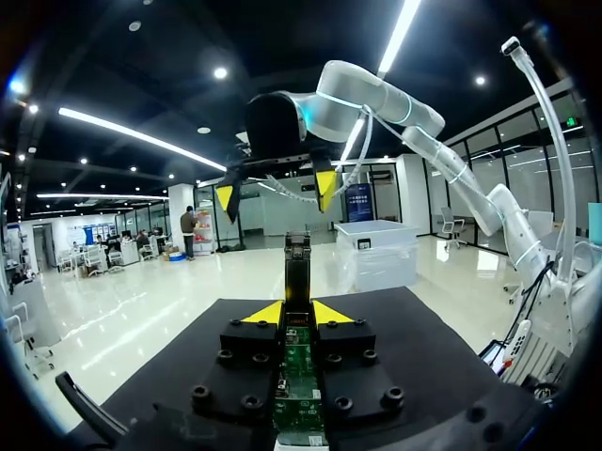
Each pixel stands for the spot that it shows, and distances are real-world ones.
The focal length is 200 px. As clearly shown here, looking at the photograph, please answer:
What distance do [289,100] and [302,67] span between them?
232.7 centimetres

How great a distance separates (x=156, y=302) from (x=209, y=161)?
3.341m

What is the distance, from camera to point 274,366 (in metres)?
0.061

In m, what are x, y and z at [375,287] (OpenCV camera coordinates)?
(0.903, 0.738, 2.272)

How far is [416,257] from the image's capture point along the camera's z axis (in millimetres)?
2260

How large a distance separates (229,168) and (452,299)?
8.106 feet

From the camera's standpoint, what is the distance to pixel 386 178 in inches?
211.34

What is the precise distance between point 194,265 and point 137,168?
9.850 ft

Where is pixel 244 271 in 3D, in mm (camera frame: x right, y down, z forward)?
(-1161, 833, 3719)

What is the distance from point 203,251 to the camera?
5.475 meters

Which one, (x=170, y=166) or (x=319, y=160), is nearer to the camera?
(x=319, y=160)

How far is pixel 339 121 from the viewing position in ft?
1.174

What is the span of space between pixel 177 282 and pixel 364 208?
459.2cm

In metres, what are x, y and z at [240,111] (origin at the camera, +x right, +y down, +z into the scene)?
(-0.976, -1.826, 2.579)

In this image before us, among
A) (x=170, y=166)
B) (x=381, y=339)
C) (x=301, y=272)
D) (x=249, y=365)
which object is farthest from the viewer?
(x=170, y=166)

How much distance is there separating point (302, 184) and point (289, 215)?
1.011m

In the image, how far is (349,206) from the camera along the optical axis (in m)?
4.904

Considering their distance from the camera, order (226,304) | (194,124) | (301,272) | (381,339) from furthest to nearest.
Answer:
1. (194,124)
2. (226,304)
3. (381,339)
4. (301,272)

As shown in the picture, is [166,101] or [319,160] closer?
[319,160]

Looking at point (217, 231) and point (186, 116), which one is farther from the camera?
point (217, 231)

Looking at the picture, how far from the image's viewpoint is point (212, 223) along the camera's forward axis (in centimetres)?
558.0

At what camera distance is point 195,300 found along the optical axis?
2.372 metres

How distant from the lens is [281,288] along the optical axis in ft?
8.838
